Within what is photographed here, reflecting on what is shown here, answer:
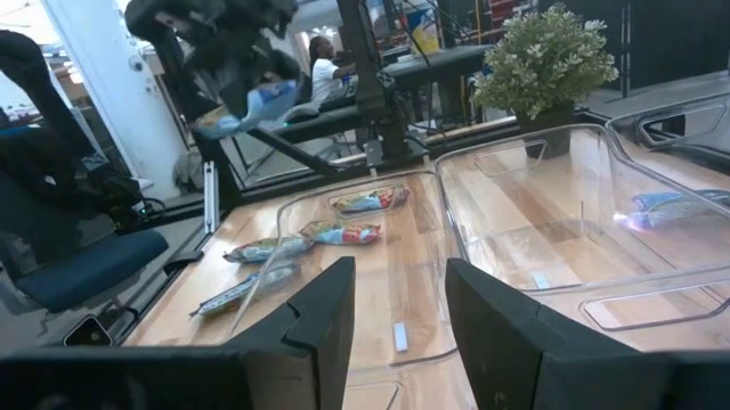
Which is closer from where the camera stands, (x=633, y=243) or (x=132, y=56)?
(x=633, y=243)

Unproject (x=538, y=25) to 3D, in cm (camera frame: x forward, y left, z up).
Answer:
(52.7, -25.0, 26.1)

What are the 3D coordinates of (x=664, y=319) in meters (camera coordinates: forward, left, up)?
(0.274, -0.224, -0.085)

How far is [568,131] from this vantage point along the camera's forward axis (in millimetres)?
570

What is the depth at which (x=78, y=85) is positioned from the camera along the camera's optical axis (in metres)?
3.686

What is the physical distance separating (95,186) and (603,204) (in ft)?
2.848

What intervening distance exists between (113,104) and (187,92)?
3974 millimetres

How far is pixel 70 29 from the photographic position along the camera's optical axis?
3.498 m

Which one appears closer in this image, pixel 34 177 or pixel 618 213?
pixel 618 213

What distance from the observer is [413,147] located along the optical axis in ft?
2.373

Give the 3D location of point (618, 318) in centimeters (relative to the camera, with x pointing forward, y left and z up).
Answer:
(28.5, -19.8, -8.8)

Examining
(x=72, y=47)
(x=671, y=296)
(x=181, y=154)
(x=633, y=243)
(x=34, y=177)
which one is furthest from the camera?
(x=181, y=154)

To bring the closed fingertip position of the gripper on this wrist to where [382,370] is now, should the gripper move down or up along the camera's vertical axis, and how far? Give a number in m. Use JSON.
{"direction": "down", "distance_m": 0.113}

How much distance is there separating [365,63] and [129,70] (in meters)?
4.333

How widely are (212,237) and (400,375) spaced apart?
46.8cm

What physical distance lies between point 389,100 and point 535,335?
66.2 cm

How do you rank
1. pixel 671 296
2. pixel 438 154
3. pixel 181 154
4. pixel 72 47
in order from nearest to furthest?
pixel 671 296 → pixel 438 154 → pixel 72 47 → pixel 181 154

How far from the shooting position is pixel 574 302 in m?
0.315

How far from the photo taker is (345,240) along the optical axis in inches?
19.91

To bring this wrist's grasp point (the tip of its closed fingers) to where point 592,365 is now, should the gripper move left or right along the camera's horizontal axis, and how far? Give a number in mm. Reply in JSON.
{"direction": "right", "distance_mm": 18}

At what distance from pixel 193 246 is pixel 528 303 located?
2.068ft

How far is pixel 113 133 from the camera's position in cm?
379.5

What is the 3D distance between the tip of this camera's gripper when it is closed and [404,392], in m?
0.202

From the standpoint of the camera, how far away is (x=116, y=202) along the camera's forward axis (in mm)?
755

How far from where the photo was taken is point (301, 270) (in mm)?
466

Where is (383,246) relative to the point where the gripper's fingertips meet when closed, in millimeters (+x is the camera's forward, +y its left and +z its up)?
(362, -13, -33)

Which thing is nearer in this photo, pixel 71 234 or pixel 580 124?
pixel 580 124
